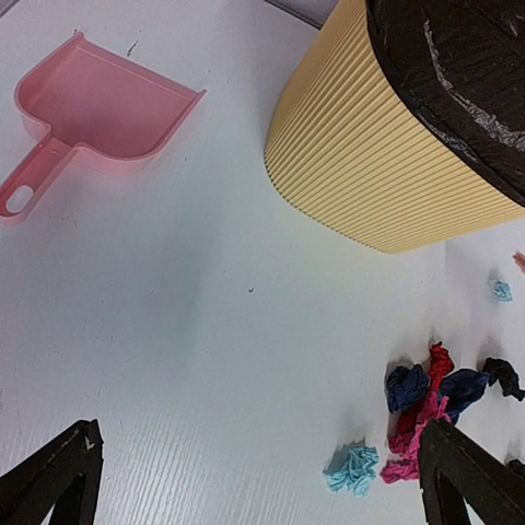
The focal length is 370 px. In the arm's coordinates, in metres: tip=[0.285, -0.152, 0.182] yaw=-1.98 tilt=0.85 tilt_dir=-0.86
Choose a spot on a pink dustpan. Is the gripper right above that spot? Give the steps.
Pink dustpan: pixel (102, 104)
Where the gripper would land: (150, 395)
Gap right in the image ≈ -0.066 m
Gap up in the image ≈ 0.234 m
Image right, in the arm's axes = (cos(yaw), sin(yaw)) = (cos(-1.98), sin(-1.98)) = (-0.398, -0.917)
Image up, in the arm's axes = (-sin(yaw), cos(yaw)) = (0.917, -0.398)
Move = gap right × image right + gap up × image up = -0.066 × (-0.398, -0.917) + 0.234 × (0.917, -0.398) = (0.241, -0.033) m
Target = tip + move = (0.285, -0.152) + (0.241, -0.033) = (0.526, -0.185) m
Length of the move = √(0.241² + (-0.033)²) = 0.243 m
Lined up (within 0.02 m)? 0.243 ≥ 0.02, so no
